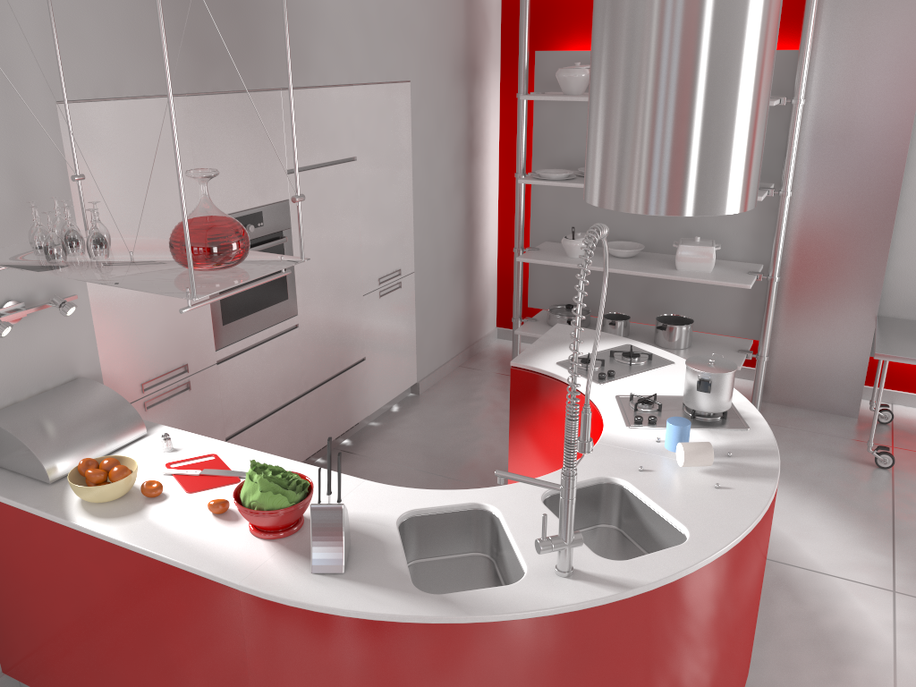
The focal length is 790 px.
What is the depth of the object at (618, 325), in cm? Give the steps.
Opposite edges: (602, 324), (630, 324)
True span: about 18.6 cm
Apparent span = 630 - 602 = 28 px
Depth = focal length * true span / apparent span = 790 * 18.6 / 28 = 524.8 cm
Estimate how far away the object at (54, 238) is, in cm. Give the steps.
Opposite edges: (47, 213), (62, 262)
True span: about 14.5 cm
Apparent span = sqrt((62 - 47)^2 + (262 - 213)^2) = 51 px
Depth = focal length * true span / apparent span = 790 * 14.5 / 51 = 224.6 cm
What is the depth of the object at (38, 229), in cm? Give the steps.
Opposite edges: (33, 203), (41, 255)
True span: about 15.5 cm
Apparent span = sqrt((41 - 33)^2 + (255 - 203)^2) = 53 px
Depth = focal length * true span / apparent span = 790 * 15.5 / 53 = 231.0 cm
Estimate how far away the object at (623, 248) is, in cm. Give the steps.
Opposite edges: (608, 248), (644, 248)
True span: about 23.9 cm
Apparent span = 644 - 608 = 36 px
Depth = focal length * true span / apparent span = 790 * 23.9 / 36 = 524.5 cm
